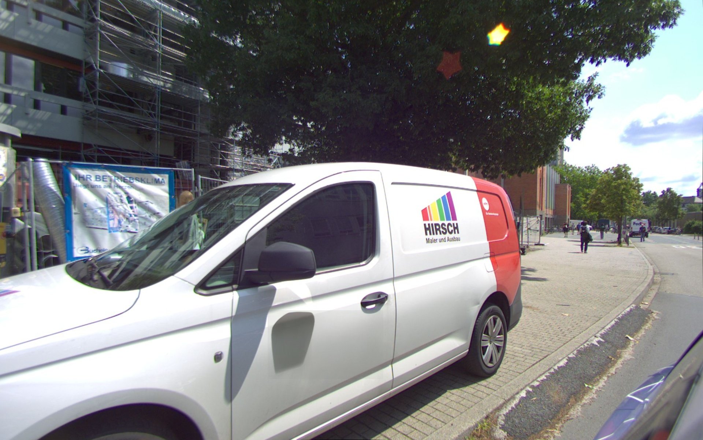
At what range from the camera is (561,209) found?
7031 cm

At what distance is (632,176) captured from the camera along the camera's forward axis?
27805 mm

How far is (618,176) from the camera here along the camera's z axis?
28.3 meters

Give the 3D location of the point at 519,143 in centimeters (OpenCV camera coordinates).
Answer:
(832, -336, 1752)

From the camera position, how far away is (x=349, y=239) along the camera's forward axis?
8.72 feet

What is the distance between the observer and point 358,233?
8.47 feet

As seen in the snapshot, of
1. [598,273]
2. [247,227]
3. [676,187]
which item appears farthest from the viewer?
[676,187]

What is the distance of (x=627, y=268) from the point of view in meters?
11.3

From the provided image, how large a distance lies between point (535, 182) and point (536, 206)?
9.16 ft

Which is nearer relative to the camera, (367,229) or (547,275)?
(367,229)

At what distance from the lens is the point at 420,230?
2667 millimetres

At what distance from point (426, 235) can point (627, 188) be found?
32.7m

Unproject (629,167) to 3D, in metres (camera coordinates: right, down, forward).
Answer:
(21.54, -3.58, 27.68)

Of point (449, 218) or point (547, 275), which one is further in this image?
point (547, 275)

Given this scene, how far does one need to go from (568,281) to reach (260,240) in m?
7.88

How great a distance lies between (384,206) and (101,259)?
1766 mm

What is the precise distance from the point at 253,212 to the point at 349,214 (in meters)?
0.91

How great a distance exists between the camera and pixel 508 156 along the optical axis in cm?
1605

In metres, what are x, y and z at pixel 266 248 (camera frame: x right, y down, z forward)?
(-0.77, 0.30, 3.46)

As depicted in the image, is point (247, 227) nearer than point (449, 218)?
Yes

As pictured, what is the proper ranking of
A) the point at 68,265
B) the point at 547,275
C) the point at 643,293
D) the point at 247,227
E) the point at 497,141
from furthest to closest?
1. the point at 497,141
2. the point at 547,275
3. the point at 643,293
4. the point at 68,265
5. the point at 247,227

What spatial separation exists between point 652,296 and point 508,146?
9924 mm

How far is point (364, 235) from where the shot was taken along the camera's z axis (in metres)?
2.45
